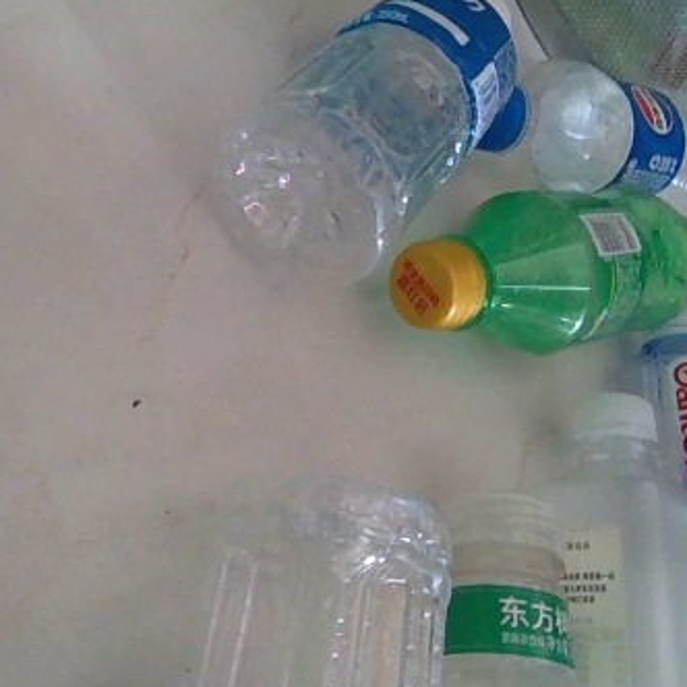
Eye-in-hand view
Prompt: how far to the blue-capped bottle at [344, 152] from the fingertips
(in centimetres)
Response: Approximately 14.9 centimetres.

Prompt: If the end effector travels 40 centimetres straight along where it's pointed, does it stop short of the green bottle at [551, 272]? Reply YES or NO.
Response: NO

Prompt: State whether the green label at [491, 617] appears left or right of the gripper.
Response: My answer: right.

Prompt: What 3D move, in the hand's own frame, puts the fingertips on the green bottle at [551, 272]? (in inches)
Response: It's 3.6 inches to the right, 2.4 inches down and 6.9 inches forward.

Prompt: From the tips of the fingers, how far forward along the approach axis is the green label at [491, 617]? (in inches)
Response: Estimated 3.4 inches.

